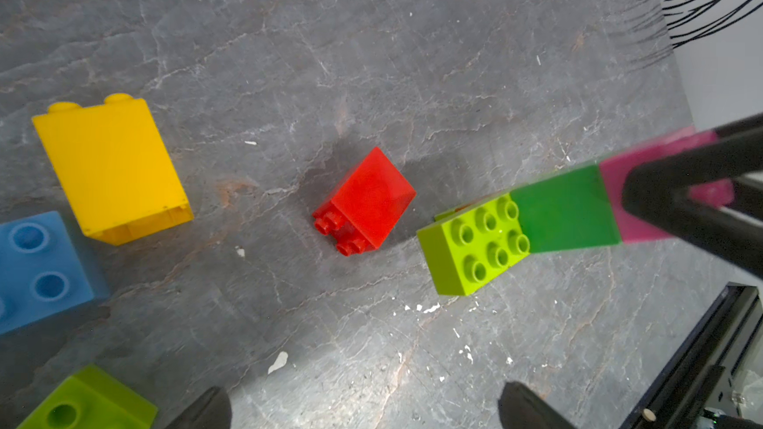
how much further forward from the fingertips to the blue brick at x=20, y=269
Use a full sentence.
The gripper's remaining advance to be level with the blue brick at x=20, y=269 is 19 millimetres.
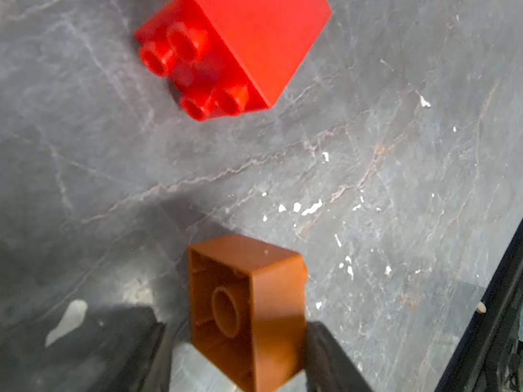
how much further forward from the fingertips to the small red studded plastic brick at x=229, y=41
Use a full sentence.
The gripper's remaining advance to be level with the small red studded plastic brick at x=229, y=41 is 13 millimetres.
